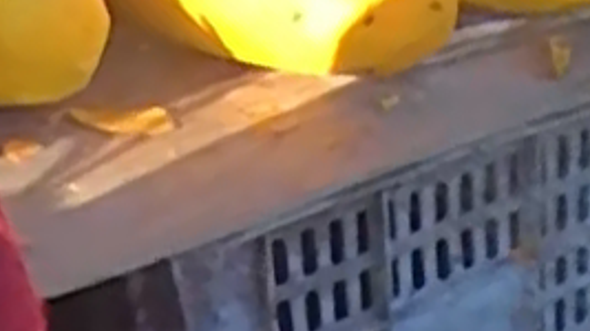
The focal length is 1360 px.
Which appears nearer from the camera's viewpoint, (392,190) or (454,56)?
(392,190)

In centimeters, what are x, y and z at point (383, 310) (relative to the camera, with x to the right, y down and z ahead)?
(4.7, 7.7, 72.8)

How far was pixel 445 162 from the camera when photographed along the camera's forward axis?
2.275 feet

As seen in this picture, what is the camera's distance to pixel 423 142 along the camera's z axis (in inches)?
27.55

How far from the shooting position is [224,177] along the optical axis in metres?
0.68

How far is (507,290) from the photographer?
75.7cm

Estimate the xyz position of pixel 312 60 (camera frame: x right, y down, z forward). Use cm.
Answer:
(1.0, -5.8, 74.6)

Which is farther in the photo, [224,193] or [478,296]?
[478,296]

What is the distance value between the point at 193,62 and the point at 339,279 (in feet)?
0.52

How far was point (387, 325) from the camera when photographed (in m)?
0.73

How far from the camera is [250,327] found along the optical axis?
700 millimetres

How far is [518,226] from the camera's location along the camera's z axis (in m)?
0.74

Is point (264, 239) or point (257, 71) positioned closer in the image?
point (264, 239)

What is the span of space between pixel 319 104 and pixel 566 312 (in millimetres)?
196

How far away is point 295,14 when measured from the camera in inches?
29.17

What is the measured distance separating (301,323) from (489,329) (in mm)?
122

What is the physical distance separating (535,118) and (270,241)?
153mm

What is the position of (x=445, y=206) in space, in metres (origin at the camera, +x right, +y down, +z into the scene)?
(0.080, 0.022, 0.717)

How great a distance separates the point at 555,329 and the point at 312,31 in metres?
0.23

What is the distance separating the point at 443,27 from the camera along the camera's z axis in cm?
72.0

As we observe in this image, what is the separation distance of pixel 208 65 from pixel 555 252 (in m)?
0.23
